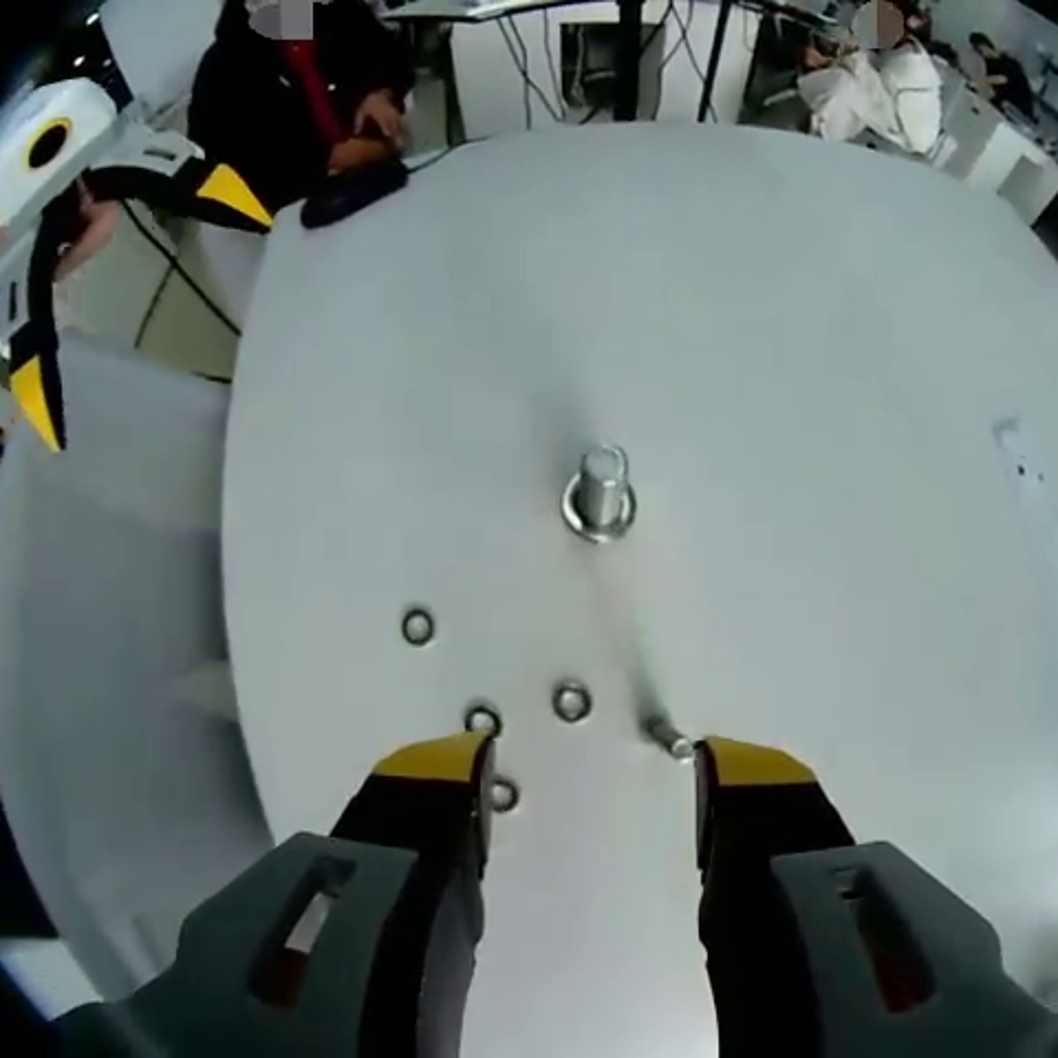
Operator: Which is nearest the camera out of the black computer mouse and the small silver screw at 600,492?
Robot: the small silver screw
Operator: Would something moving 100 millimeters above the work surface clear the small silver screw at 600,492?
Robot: yep
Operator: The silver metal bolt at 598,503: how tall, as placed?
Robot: 66 millimeters
